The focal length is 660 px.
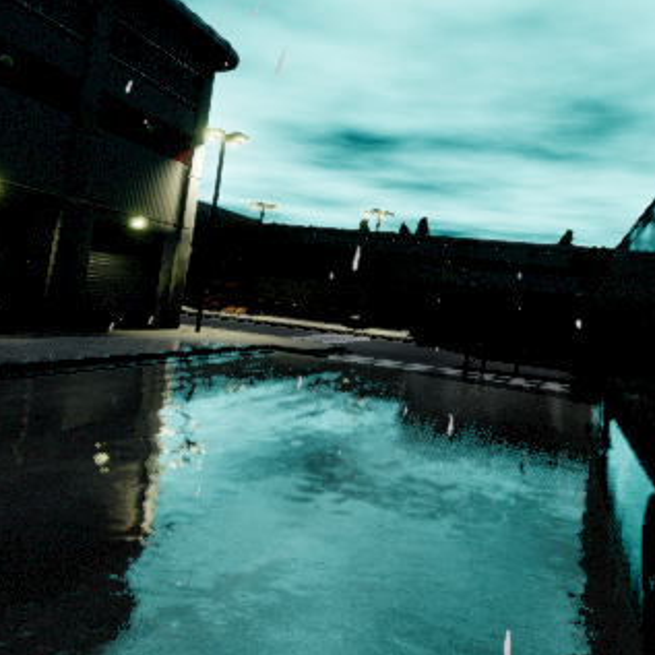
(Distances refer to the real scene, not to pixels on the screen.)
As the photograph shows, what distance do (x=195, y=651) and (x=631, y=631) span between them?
3746mm

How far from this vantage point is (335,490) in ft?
31.4

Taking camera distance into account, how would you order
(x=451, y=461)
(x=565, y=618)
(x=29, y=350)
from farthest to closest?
(x=29, y=350) > (x=451, y=461) > (x=565, y=618)

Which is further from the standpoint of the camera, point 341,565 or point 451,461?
point 451,461

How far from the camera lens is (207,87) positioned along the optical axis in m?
31.7

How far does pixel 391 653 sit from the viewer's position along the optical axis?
18.0 feet

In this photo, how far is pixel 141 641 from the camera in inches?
209

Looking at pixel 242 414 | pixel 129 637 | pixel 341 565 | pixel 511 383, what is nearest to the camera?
pixel 129 637

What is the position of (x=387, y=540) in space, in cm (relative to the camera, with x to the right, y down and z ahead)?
(69, 228, 787)

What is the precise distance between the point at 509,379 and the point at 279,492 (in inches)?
837

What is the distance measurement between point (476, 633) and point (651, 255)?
13.9 ft

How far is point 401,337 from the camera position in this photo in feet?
162

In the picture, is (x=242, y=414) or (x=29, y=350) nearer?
(x=242, y=414)

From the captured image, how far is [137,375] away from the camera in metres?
18.5

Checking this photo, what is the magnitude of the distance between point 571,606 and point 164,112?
2738cm

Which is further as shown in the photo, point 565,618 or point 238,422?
point 238,422

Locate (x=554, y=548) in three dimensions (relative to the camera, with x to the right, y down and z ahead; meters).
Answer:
(2.66, 2.49, 8.15)

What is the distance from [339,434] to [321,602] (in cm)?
716

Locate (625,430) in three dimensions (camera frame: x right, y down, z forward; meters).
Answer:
(3.88, 1.28, 8.80)

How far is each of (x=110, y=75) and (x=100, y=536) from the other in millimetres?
22733

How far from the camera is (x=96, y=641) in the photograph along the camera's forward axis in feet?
17.3

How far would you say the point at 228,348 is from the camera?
26.3 m

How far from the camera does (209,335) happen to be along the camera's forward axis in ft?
103
